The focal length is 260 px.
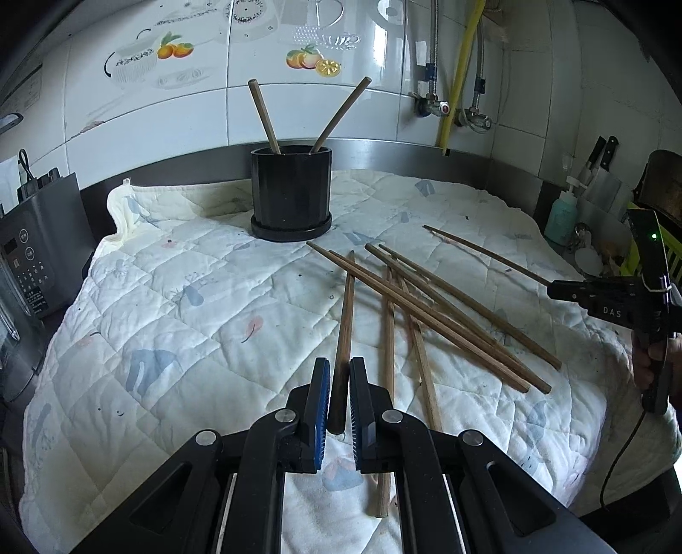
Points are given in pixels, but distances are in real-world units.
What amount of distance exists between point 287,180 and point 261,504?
0.298 m

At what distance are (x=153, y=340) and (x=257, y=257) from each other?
0.149 meters

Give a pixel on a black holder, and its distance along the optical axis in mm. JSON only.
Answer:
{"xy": [291, 192], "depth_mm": 287}

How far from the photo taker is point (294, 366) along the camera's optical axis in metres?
0.173

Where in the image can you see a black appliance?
(30, 260)

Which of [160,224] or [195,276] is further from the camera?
[160,224]

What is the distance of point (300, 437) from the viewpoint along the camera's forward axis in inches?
2.94

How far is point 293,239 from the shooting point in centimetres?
31.8

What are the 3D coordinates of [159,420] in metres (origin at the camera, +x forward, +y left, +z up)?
(0.124, 0.117, -0.080)

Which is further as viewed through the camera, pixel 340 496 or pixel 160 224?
pixel 160 224

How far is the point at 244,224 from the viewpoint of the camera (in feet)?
1.163

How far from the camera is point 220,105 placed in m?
0.314

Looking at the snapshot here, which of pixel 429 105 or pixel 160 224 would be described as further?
pixel 429 105

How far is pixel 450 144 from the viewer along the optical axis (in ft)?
1.678

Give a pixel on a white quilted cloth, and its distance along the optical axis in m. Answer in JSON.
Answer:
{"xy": [192, 307], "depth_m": 0.211}

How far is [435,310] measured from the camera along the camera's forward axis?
0.722 ft

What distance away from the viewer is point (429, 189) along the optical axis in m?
0.488

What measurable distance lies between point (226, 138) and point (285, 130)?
0.105 meters

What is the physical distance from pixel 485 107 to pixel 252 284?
0.699 m

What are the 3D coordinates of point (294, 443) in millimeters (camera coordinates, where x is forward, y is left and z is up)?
(72, 15, -46)
